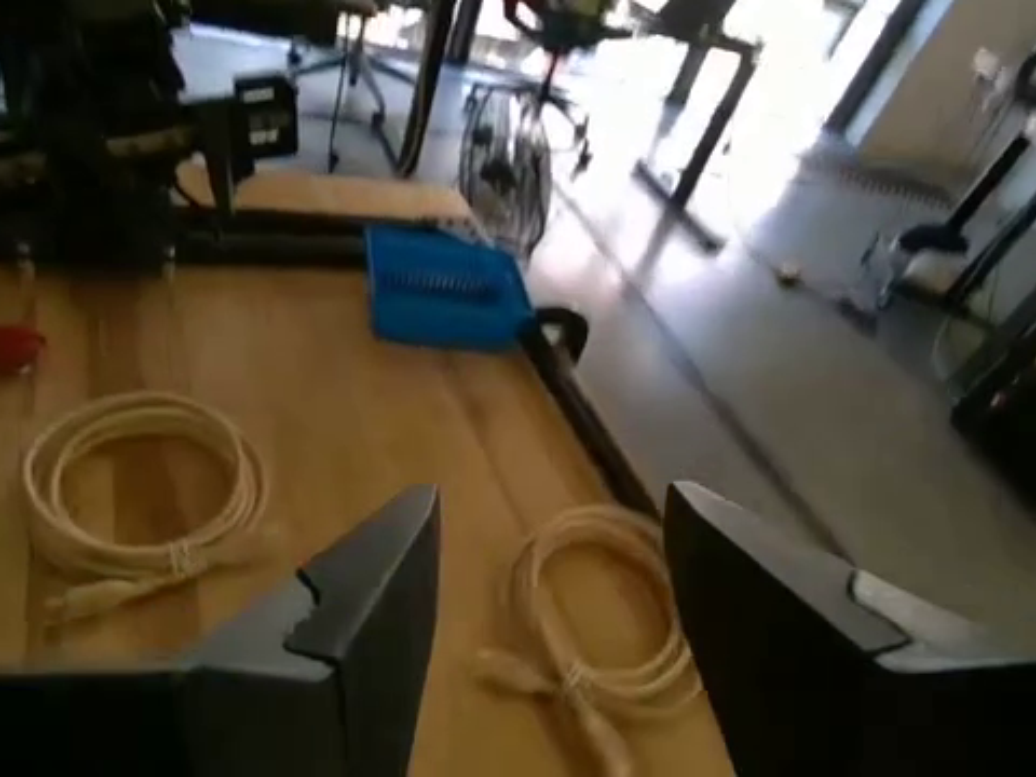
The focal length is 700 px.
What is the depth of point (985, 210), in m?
3.302
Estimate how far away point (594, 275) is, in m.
2.632
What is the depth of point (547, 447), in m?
0.608
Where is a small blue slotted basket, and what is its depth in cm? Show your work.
Position in the image: (447, 290)
Edge pixels: (370, 284), (527, 296)
Size in pixels = √((527 - 370)² + (296 - 284)²) = 157 px
True size ≈ 15.3 cm
Depth = focal length × true size / size in pixels = 700 × 15.3 / 157 = 68.2 cm
